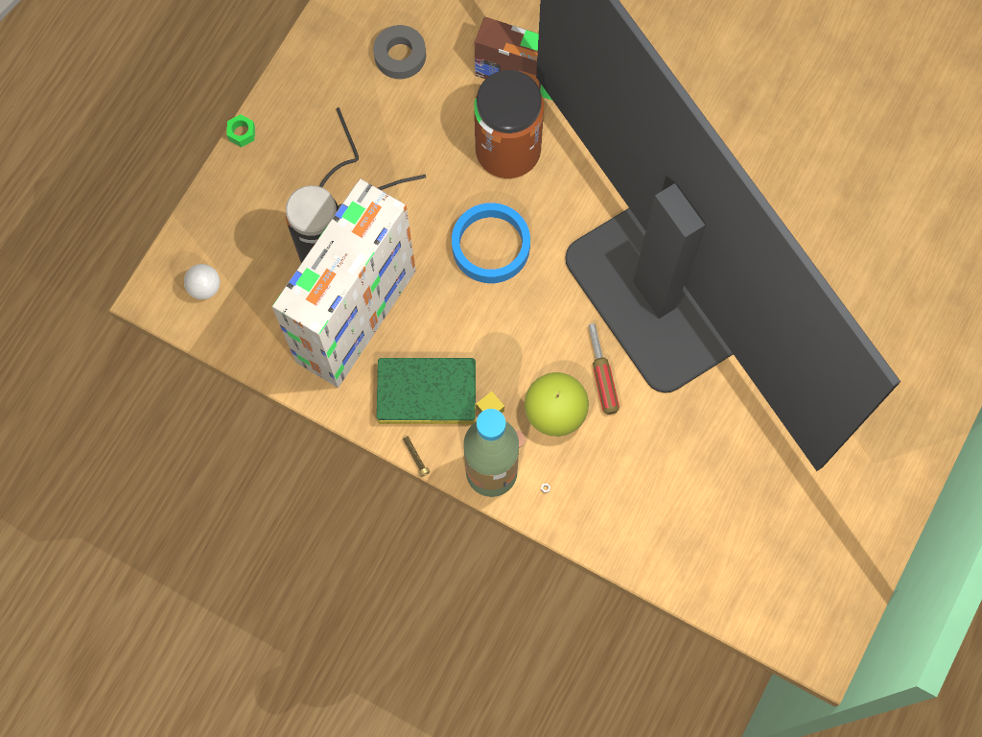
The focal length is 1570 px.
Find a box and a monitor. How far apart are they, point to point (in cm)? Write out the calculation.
Box: at (347, 283), depth ≈ 167.1 cm
Monitor: at (698, 241), depth ≈ 165.8 cm
Difference in the image plane ≈ 37.4 cm
Depth difference = 167.1 - 165.8 = 1.3 cm
Distance = √(difference in the image plane² + depth difference²) = √(37.4² + 1.3²) = 37.4 cm
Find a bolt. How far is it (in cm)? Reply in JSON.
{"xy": [416, 457], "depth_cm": 182.6}
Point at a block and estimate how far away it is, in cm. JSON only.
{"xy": [490, 403], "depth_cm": 182.8}
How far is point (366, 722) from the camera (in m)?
2.479
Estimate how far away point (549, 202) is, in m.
1.923
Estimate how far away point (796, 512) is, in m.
1.815
